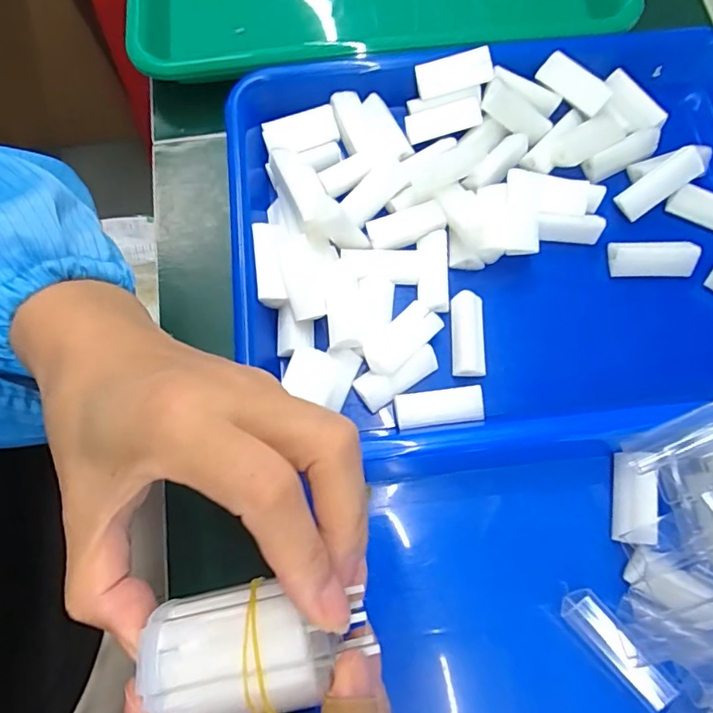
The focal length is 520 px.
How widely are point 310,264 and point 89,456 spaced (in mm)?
155

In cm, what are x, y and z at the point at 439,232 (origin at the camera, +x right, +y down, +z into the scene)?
(4.8, -7.2, 30.1)

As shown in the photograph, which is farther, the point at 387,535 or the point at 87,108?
the point at 87,108

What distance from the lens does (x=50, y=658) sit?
10.37 inches

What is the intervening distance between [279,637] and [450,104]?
30.6 cm

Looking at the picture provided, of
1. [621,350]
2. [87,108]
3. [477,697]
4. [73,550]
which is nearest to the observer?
[73,550]

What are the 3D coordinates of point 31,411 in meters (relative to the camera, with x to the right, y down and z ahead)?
(-0.142, 0.024, 0.226)

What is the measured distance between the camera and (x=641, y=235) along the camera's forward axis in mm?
315

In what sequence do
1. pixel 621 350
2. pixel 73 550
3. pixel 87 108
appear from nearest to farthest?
pixel 73 550 → pixel 621 350 → pixel 87 108

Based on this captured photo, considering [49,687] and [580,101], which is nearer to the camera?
[49,687]

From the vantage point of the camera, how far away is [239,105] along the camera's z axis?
32.3 cm

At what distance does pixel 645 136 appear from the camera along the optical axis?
322mm

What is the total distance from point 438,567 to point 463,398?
88mm

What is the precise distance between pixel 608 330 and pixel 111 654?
347mm

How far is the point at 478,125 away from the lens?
0.33 m

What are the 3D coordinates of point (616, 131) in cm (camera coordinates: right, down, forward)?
(16.0, -13.9, 32.0)

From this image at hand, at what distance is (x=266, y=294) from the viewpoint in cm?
27.9

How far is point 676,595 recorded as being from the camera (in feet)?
0.82

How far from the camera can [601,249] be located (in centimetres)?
31.3

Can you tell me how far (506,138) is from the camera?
323 mm

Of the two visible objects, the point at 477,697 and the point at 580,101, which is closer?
the point at 477,697

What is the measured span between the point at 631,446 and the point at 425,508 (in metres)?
0.11

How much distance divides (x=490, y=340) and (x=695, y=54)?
9.12 inches
